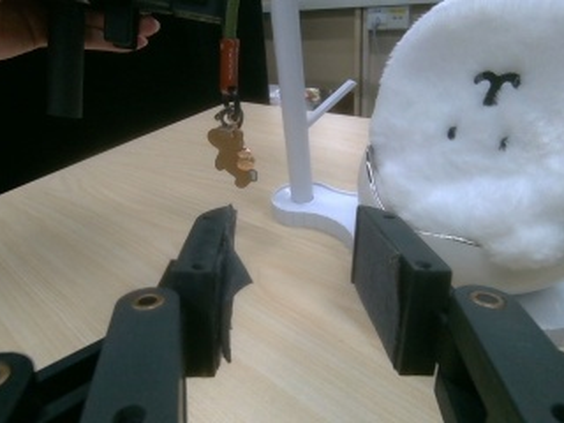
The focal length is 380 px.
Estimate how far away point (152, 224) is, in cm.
36.9
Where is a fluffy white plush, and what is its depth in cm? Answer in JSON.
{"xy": [508, 180], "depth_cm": 17.2}
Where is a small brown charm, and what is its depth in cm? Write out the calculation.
Location: (237, 161)
Edges: (219, 128), (245, 185)
Apparent size = √((245 - 219)² + (185 - 128)²) = 63 px
Actual size ≈ 5.3 cm
Distance from the camera = focal length × actual size / apparent size = 380 × 5.3 / 63 = 32.0 cm
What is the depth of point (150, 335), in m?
0.06
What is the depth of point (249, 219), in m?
0.36
